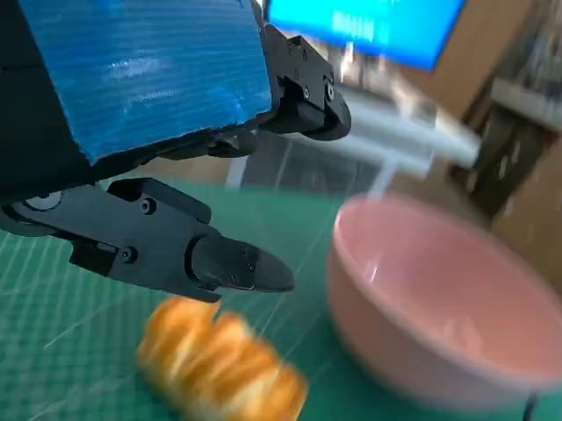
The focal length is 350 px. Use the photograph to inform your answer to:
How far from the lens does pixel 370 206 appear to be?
333 millimetres

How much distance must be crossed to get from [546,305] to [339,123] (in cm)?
27.1

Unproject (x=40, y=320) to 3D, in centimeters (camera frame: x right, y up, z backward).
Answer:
(-15.9, -7.2, -22.7)

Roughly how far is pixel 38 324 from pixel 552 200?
2521 millimetres

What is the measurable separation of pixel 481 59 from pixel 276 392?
3176 millimetres

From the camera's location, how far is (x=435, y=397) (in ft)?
0.73

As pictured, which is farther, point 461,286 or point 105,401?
point 461,286

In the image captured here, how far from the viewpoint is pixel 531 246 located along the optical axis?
207.4 centimetres

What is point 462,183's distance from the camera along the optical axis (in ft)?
9.14

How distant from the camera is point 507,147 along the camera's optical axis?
95.48 inches

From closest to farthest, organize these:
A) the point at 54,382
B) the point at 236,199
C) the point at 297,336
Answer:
the point at 54,382
the point at 297,336
the point at 236,199

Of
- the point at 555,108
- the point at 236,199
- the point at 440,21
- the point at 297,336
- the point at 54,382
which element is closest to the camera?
the point at 54,382

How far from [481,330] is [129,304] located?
11.82 inches

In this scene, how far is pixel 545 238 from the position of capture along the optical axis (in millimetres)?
2006

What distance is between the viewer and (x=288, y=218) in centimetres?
43.5

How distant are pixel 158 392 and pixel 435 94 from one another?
311.1 centimetres

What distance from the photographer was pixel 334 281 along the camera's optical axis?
0.25 m

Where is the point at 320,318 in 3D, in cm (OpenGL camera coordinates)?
(3.7, -9.7, -31.3)

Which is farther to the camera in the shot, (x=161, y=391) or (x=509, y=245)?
(x=509, y=245)

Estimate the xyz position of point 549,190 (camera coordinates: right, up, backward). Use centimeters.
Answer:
(161.8, 13.2, -204.7)

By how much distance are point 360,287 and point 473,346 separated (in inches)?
6.17

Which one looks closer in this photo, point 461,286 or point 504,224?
point 461,286

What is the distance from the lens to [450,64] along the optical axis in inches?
105.20
